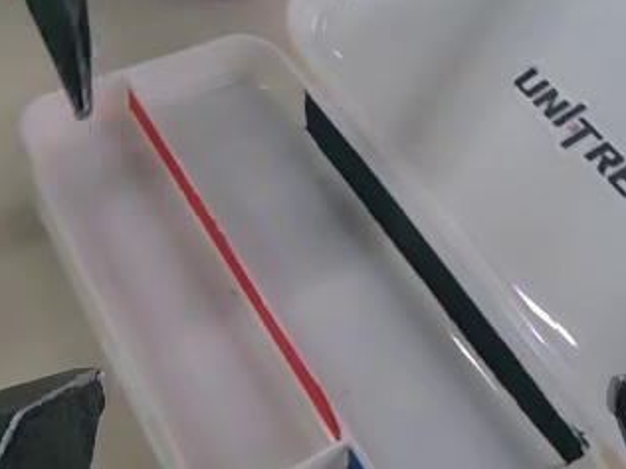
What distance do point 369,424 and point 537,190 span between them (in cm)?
7.4

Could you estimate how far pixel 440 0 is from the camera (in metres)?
0.229

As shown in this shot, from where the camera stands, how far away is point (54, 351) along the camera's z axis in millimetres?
205

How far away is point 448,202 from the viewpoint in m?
0.222

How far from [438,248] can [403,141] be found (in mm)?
37

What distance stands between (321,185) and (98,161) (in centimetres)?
6.9

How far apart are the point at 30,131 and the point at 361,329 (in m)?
0.123

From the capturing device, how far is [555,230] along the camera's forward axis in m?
0.201

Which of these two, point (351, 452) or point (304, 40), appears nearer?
point (351, 452)

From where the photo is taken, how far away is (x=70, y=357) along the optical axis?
20.4 centimetres

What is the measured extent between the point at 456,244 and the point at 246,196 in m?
0.064

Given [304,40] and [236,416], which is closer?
[236,416]

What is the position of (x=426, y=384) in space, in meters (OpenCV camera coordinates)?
(0.030, 0.039, 0.202)

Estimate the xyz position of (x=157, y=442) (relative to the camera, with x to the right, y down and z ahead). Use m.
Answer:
(-0.039, 0.052, 0.190)

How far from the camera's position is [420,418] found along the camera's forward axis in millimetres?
196

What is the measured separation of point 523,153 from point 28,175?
0.476ft

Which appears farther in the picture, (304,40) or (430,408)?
(304,40)

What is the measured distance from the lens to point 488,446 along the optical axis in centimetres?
19.3

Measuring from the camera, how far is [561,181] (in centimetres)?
20.1

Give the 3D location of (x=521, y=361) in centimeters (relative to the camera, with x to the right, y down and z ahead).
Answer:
(5.3, 3.2, 19.6)

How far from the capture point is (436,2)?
0.229 metres
